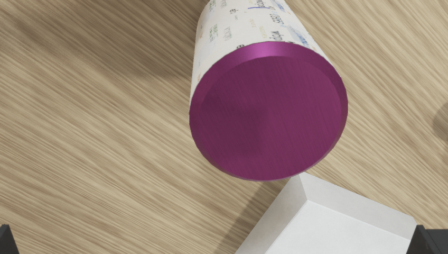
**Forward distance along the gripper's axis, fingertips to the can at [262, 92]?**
60 mm.

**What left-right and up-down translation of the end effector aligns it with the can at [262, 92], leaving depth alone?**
Right: 18 mm and up: 20 mm.

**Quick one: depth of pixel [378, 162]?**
320 mm.

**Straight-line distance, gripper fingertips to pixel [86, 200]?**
254 mm.

